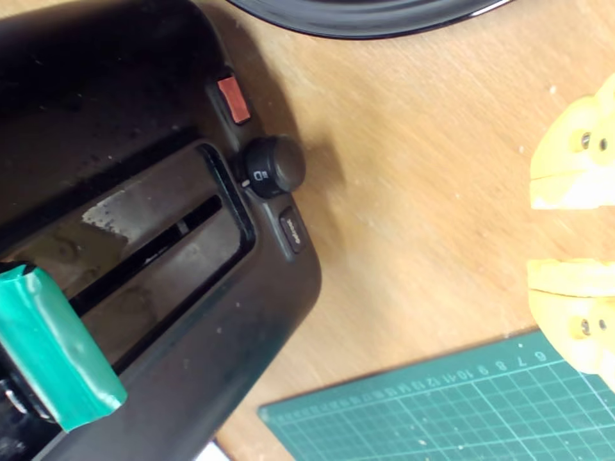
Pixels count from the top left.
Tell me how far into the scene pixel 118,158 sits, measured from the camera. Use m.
0.212 meters
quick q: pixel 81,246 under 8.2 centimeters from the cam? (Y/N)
N
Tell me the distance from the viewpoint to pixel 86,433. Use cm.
18.5 centimeters
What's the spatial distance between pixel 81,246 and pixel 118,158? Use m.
0.045 meters
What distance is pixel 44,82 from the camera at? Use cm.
19.2 centimeters
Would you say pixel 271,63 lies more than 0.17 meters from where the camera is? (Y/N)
Y
